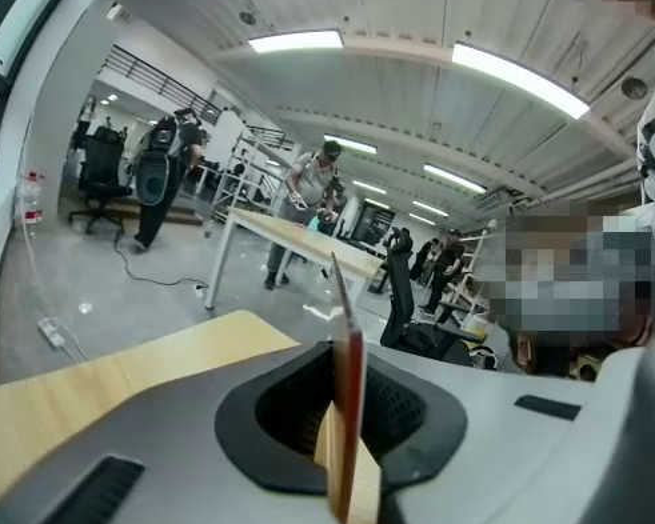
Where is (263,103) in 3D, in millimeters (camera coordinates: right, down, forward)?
(-1370, -3292, 3389)

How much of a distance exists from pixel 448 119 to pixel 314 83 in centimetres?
208.8

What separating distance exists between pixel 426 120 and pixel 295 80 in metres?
2.153

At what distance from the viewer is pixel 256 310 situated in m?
1.656

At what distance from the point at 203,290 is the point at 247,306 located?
1.270ft

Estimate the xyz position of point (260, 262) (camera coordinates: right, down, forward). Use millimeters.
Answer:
(-949, 8, 2803)

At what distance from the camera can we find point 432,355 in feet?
3.149

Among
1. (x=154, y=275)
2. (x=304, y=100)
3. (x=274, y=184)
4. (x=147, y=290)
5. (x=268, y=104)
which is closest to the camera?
(x=147, y=290)

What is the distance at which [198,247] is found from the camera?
2255mm

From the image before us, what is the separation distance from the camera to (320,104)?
301.4 cm

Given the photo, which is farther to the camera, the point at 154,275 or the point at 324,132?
the point at 324,132

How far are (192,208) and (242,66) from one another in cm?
260.7

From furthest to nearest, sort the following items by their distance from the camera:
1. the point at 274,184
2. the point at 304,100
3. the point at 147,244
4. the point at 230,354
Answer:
the point at 274,184, the point at 304,100, the point at 147,244, the point at 230,354

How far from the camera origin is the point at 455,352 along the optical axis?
42.58 inches

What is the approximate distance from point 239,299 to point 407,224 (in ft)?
15.171

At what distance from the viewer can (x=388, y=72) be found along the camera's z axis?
174.7 cm

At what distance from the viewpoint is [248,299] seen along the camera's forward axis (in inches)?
68.94

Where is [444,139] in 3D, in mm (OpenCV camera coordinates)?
(1888, -1947, 2602)

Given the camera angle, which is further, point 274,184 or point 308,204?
point 274,184

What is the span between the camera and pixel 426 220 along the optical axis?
4.919 meters

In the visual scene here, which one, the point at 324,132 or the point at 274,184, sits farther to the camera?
the point at 274,184

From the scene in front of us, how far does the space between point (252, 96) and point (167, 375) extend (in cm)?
465.4

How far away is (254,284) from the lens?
206.8 cm
